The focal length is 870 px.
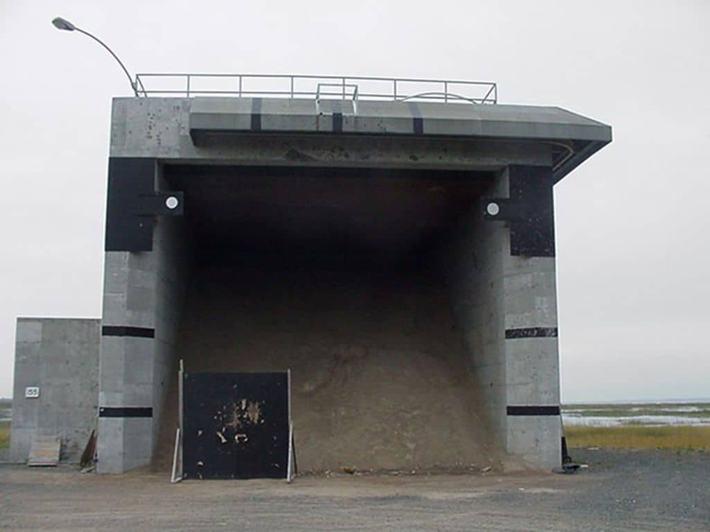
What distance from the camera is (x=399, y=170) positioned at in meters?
21.6

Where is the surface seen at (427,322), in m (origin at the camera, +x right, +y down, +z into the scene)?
(2.16, 1.68, 25.95)

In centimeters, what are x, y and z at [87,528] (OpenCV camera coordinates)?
(-338, 332, 1098)

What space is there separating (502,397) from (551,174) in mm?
5359

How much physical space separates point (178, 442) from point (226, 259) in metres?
13.6

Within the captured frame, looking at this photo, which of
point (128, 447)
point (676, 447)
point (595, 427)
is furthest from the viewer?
point (595, 427)

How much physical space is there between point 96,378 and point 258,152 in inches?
300

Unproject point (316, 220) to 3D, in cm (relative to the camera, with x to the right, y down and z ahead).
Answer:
(-121, -141, 2722)

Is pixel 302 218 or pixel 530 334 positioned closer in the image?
pixel 530 334

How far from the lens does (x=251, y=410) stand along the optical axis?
16.8 meters

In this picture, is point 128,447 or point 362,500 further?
point 128,447

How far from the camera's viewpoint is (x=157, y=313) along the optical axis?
20.0 meters

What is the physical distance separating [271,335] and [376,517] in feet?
44.9

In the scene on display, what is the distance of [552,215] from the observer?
20.3m

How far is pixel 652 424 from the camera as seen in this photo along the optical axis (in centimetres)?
4603

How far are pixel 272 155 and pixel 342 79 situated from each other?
9.29 ft

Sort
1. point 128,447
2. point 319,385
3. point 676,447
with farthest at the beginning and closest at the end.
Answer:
point 676,447
point 319,385
point 128,447

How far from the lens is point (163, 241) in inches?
814

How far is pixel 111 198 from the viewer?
764 inches

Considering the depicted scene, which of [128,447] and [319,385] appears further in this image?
[319,385]

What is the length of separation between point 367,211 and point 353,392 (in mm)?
6547

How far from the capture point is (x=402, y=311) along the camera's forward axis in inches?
1050

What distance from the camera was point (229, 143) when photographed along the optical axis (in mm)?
19656
